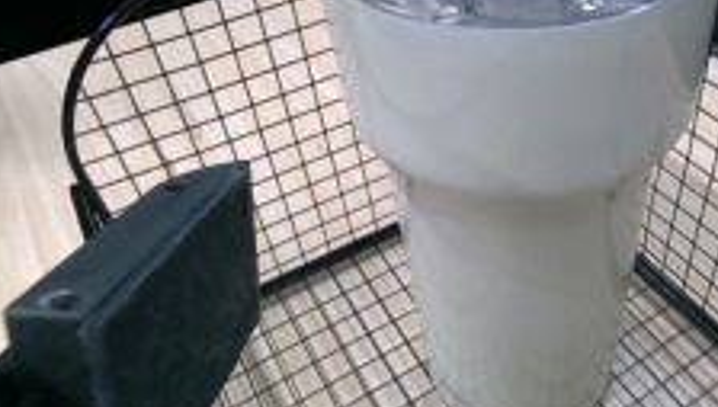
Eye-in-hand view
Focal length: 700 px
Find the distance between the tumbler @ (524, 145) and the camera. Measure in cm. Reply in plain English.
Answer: The camera is separated from the tumbler @ (524, 145) by 14.8 cm.
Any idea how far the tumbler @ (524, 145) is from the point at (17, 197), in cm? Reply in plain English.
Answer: A straight line from the tumbler @ (524, 145) to the point at (17, 197) would be 35.8 cm long.
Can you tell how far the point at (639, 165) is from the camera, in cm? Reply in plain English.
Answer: The distance between the lens and the point at (639, 165) is 15.9 cm.
